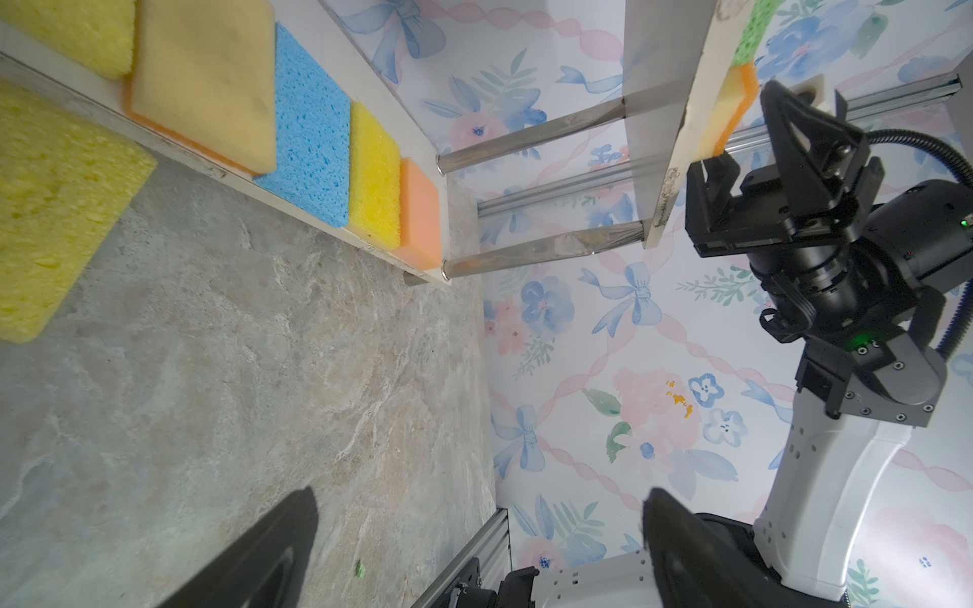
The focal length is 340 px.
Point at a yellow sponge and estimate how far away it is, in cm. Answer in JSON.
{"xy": [373, 180], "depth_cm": 32.8}
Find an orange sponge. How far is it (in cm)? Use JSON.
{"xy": [420, 252], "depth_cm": 38.1}
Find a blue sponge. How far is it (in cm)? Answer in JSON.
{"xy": [309, 180], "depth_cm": 25.9}
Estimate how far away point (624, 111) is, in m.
0.44
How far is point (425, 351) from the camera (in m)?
0.55
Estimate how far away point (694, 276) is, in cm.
75.4
